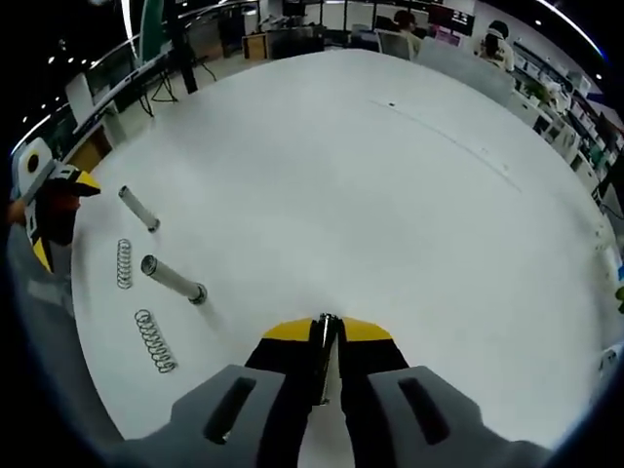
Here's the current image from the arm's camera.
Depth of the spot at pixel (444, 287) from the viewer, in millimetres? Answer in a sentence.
Looking through the camera, the spot at pixel (444, 287) is about 131 mm away.
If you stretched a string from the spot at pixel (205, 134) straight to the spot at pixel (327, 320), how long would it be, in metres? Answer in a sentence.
The direct distance between the spot at pixel (205, 134) and the spot at pixel (327, 320) works out to 0.303 m.
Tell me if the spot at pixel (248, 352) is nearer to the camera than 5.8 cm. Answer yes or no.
no
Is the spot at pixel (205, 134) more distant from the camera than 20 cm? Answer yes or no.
yes
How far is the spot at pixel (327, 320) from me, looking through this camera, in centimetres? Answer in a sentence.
The spot at pixel (327, 320) is at a depth of 11.4 cm.
